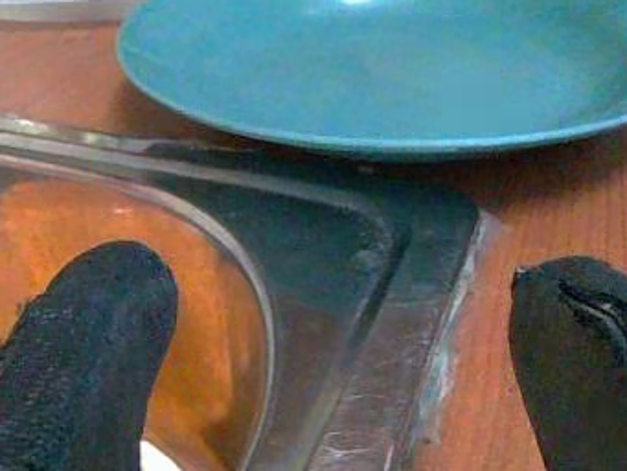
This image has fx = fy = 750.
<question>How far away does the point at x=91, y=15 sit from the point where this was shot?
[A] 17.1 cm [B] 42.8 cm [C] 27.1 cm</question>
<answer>[B] 42.8 cm</answer>
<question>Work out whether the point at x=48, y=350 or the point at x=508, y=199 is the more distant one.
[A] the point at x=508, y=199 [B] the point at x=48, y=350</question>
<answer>[A] the point at x=508, y=199</answer>
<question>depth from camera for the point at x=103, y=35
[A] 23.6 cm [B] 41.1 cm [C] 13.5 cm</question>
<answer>[B] 41.1 cm</answer>
